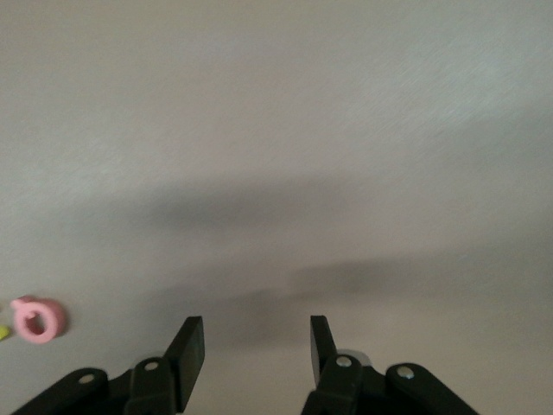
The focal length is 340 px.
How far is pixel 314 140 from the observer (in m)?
0.200

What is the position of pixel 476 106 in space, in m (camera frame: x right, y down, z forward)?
(0.112, -0.058, 0.187)

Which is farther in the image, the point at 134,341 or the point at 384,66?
the point at 134,341

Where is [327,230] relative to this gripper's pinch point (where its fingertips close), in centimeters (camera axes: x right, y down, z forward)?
(4.1, -4.6, 4.5)

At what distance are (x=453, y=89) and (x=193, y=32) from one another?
0.505 ft

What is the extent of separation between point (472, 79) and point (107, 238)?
0.247m

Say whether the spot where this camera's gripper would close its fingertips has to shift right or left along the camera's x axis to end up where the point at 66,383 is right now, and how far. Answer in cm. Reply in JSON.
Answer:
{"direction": "left", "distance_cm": 5.5}

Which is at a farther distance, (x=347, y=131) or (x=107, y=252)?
(x=107, y=252)

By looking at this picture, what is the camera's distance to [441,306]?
0.683 ft

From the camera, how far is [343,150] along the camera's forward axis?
0.654 ft

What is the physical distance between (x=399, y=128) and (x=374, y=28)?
0.187ft

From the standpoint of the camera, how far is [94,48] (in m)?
0.207

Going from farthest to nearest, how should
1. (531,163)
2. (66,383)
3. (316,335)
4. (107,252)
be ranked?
(107,252) → (531,163) → (316,335) → (66,383)

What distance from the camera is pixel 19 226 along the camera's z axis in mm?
235

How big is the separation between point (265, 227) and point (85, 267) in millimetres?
133

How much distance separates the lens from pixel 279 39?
7.60 inches

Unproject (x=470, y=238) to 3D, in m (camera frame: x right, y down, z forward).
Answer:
(0.115, 0.018, 0.199)

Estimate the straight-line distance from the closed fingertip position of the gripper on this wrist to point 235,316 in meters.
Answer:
0.067

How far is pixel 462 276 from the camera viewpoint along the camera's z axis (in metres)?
0.204

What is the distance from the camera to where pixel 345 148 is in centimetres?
19.9

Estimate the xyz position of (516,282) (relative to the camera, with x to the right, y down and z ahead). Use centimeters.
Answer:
(14.4, 4.4, 20.0)

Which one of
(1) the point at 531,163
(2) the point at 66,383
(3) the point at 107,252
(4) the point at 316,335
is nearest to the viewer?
(2) the point at 66,383

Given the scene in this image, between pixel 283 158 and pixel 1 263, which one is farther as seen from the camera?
pixel 1 263

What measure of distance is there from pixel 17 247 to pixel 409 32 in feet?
0.966

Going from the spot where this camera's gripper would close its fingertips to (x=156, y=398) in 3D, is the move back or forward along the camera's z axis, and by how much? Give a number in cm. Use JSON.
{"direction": "back", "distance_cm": 7.3}

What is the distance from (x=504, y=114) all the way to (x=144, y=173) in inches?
8.57

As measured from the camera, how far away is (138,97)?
20.8 centimetres
